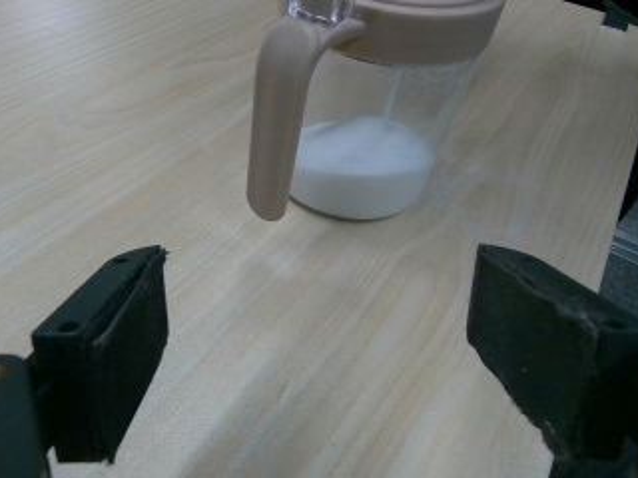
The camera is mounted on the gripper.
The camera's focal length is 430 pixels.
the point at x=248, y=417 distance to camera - 13.7 cm.
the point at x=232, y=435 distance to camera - 13.2 cm.
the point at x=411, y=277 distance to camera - 18.5 cm.
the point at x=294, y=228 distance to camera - 19.3 cm.
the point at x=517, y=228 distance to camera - 21.4 cm.
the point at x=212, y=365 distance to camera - 14.6 cm.
